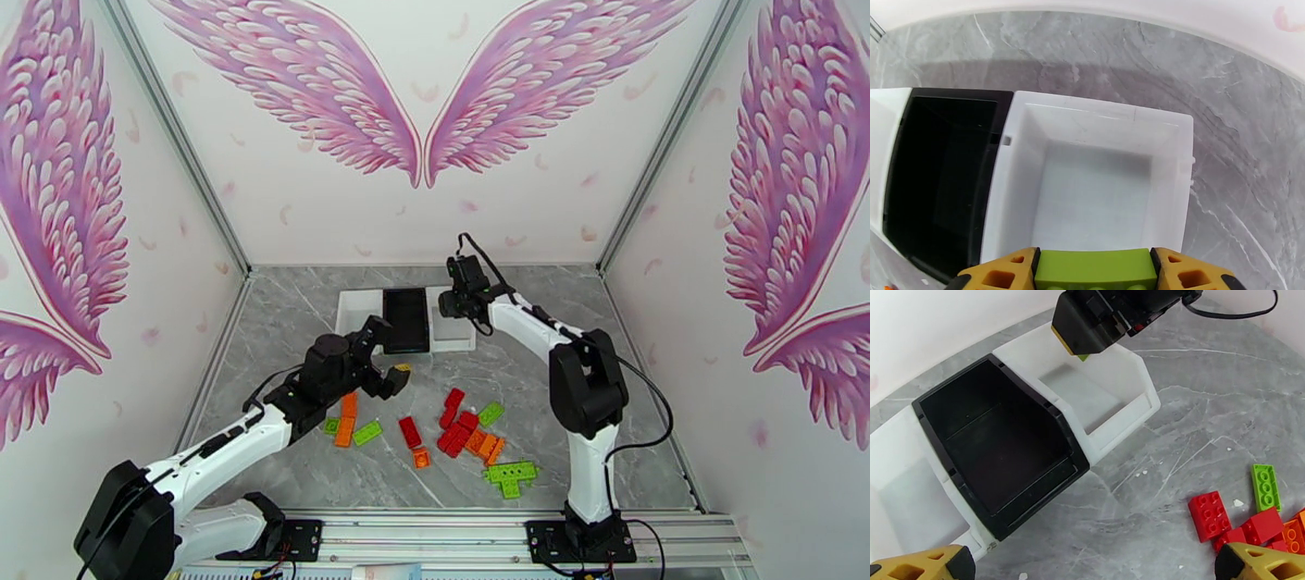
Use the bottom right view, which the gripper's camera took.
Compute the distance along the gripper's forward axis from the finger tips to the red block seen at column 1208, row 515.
That'd be 13 cm.
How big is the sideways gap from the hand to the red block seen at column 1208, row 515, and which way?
11 cm to the right, more or less.
